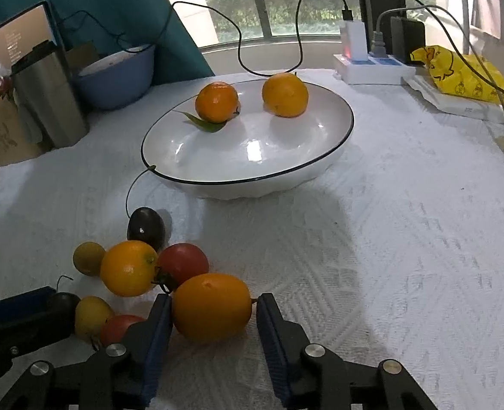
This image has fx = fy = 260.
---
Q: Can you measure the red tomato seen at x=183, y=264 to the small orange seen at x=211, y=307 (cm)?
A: About 3.2 cm apart.
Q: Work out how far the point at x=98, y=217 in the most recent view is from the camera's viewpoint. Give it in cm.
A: The depth is 19.4 cm.
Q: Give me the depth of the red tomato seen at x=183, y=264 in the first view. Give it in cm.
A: 12.5 cm or so.
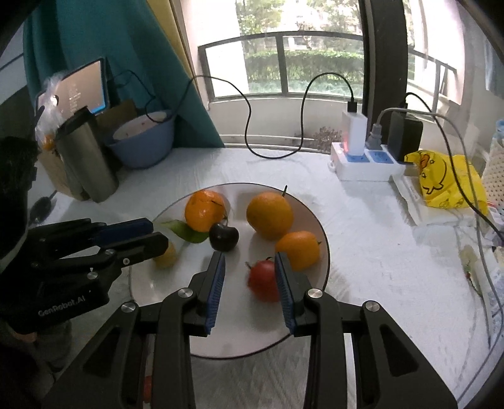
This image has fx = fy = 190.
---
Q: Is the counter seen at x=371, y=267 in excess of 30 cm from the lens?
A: no
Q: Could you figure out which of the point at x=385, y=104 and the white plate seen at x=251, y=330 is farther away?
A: It would be the point at x=385, y=104.
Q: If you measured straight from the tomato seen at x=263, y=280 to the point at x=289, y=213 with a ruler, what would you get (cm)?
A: approx 6.2 cm
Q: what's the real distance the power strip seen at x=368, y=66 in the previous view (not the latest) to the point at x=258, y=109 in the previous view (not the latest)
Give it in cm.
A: Close to 17.0 cm.
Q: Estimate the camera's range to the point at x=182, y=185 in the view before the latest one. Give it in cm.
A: Maybe 16.2 cm.
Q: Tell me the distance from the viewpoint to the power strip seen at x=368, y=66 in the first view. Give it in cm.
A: 28.6 cm or so.
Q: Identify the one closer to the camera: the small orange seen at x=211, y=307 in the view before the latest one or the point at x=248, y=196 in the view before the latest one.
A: The small orange seen at x=211, y=307 in the view before the latest one is closer to the camera.
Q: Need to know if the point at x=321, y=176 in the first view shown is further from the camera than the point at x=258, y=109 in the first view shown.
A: no
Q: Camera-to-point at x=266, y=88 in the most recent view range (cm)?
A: Close to 156.0 cm.
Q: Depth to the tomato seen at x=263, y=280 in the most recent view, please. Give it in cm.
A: Depth: 13.0 cm.
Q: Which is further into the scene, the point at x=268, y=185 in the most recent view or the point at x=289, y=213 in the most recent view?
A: My answer is the point at x=268, y=185 in the most recent view.
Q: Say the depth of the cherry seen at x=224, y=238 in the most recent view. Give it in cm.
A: Depth: 16.8 cm.
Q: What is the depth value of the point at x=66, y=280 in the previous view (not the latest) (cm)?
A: I'd estimate 15.2 cm.
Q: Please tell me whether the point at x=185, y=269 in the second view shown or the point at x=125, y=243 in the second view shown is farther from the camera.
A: The point at x=185, y=269 in the second view shown, I'd say.
